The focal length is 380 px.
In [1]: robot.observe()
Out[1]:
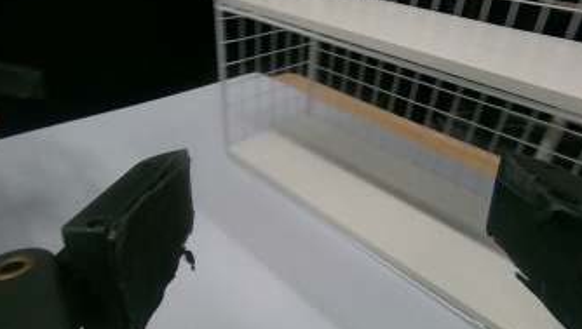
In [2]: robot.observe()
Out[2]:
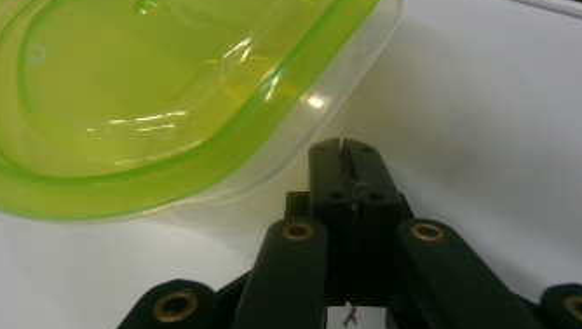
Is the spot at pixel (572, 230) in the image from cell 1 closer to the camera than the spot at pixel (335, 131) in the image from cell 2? yes
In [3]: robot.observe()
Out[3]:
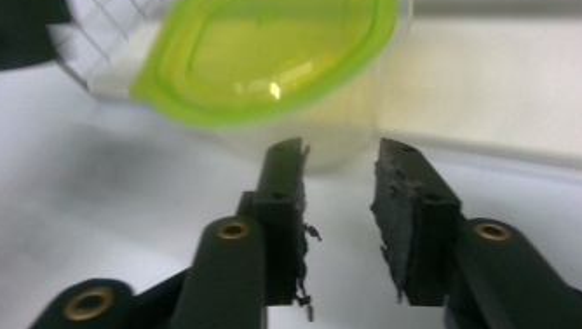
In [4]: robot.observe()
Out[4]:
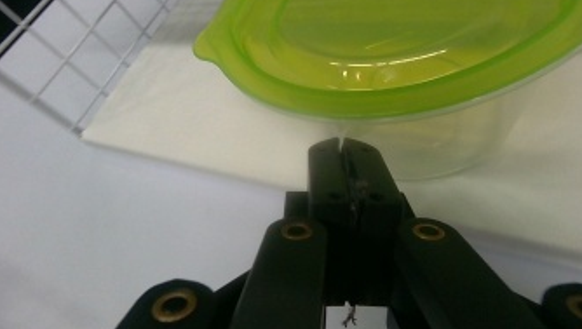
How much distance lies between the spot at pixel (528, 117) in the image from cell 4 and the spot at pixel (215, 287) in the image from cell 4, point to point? roughly 14 centimetres
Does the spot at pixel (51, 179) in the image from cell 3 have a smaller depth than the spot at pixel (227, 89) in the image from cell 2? no
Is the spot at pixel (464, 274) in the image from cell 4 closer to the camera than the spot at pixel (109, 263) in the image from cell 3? yes
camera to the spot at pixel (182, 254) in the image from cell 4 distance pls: roughly 17 centimetres
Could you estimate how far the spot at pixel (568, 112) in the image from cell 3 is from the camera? roughly 15 centimetres
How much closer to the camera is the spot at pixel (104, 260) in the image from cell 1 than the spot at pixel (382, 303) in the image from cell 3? 8 centimetres
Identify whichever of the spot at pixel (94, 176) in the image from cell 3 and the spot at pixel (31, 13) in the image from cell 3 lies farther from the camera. the spot at pixel (94, 176) in the image from cell 3
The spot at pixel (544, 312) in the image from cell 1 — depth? roughly 30 centimetres
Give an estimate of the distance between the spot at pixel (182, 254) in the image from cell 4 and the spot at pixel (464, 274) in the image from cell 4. roughly 14 centimetres
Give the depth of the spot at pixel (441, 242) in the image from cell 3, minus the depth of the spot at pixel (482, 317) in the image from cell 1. -22 centimetres
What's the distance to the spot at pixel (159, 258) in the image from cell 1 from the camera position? roughly 8 centimetres
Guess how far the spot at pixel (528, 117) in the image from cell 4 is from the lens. roughly 13 centimetres
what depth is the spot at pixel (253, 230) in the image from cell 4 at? roughly 17 centimetres
